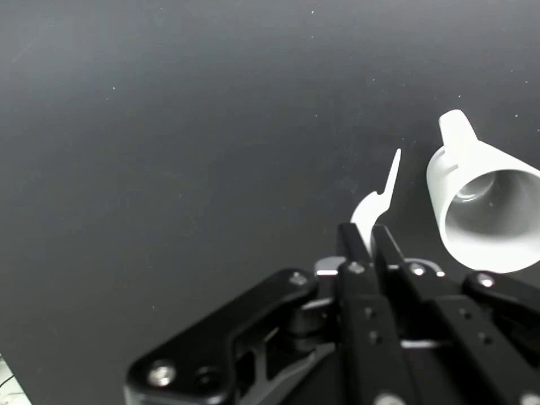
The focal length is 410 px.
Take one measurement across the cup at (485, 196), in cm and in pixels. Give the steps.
Actual size ≈ 8.0 cm
Opposite edges: (446, 249), (515, 158)
Size in pixels = √((515 - 446)² + (249 - 158)²) = 114 px
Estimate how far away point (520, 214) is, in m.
0.342
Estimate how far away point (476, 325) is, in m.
0.094
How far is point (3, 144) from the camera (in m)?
0.492
